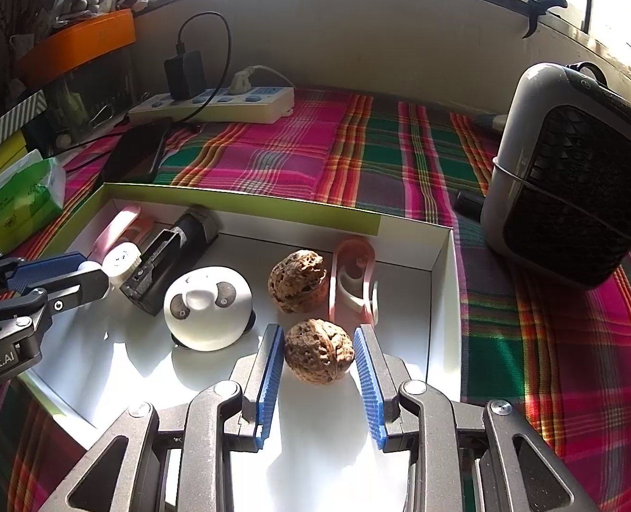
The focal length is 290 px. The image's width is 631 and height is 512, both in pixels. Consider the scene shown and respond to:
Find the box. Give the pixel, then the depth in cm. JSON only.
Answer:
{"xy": [441, 274], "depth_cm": 13.5}

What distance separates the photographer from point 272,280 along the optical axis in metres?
0.13

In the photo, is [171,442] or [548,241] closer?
[171,442]

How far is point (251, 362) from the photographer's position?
9.3 centimetres

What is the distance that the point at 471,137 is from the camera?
0.988ft

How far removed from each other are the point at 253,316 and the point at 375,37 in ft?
1.36

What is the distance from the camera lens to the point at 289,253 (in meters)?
0.17

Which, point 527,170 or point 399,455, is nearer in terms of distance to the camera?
point 399,455

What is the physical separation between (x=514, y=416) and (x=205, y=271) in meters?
0.14

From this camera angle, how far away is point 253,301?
148 millimetres

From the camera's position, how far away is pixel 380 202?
0.673 feet

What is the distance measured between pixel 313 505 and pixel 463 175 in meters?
0.27

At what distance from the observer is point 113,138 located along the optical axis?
333 mm

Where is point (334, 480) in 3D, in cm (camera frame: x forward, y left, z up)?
(9.1, -0.8, -9.0)

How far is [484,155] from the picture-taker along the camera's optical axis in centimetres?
27.1

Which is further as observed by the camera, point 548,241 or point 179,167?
point 179,167

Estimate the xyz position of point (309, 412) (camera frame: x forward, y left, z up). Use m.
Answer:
(0.112, 0.002, -0.067)

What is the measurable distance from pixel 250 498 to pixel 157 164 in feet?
0.92
